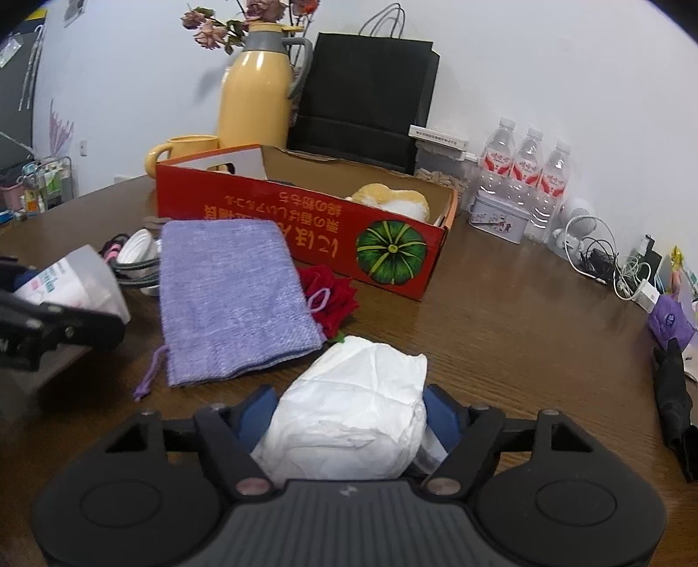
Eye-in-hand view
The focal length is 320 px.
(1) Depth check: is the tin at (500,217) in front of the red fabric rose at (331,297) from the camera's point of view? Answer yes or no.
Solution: No
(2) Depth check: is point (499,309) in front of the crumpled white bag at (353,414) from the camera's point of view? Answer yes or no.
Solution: No
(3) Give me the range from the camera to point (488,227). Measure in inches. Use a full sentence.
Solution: Seen from the camera, point (488,227) lies at a depth of 21.1 in.
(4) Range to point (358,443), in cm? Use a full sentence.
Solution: Along the camera's viewing axis, point (358,443) is 10.7 cm out.
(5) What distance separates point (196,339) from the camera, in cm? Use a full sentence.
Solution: The camera sees point (196,339) at a depth of 16.4 cm.
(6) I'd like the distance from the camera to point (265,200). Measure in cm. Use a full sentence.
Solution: Point (265,200) appears at a camera distance of 27.8 cm.
